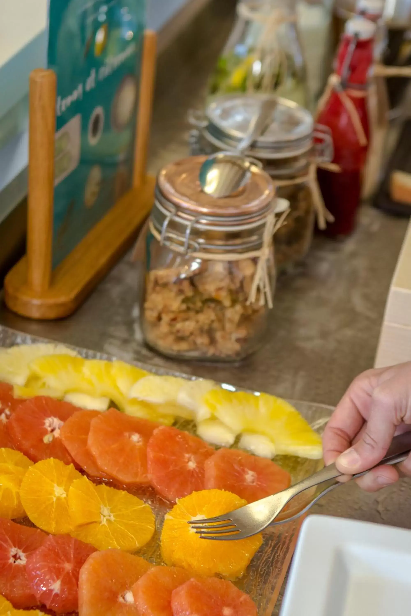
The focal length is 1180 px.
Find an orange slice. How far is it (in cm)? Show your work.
Position in the image: (203, 549)
Edge pixels: (171, 509), (244, 570)
Apparent size = √((244 − 171)² + (570 − 509)²) = 95 px
True size ≈ 6.5 cm
Depth = focal length × true size ÷ apparent size = 1180 × 6.5 ÷ 95 = 80.7 cm
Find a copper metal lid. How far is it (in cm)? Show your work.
Position in the image: (206, 205)
Edge pixels: (157, 180), (270, 200)
Apparent size = √((270 − 157)² + (200 − 180)²) = 115 px
True size ≈ 9.2 cm
Depth = focal length × true size ÷ apparent size = 1180 × 9.2 ÷ 115 = 94.4 cm
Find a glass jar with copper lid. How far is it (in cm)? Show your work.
Position in the image: (209, 265)
Edge pixels: (201, 359), (205, 158)
Apparent size = √((205 − 201)² + (359 − 158)²) = 201 px
True size ≈ 16.4 cm
Depth = focal length × true size ÷ apparent size = 1180 × 16.4 ÷ 201 = 96.3 cm
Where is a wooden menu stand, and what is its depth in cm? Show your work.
Position in the image: (103, 237)
Edge pixels: (44, 318), (147, 30)
Apparent size = √((147 − 44)² + (318 − 30)²) = 306 px
True size ≈ 26.6 cm
Depth = focal length × true size ÷ apparent size = 1180 × 26.6 ÷ 306 = 102.6 cm
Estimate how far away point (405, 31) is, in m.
1.40
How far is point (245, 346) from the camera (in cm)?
100.1
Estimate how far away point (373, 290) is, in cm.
114.8
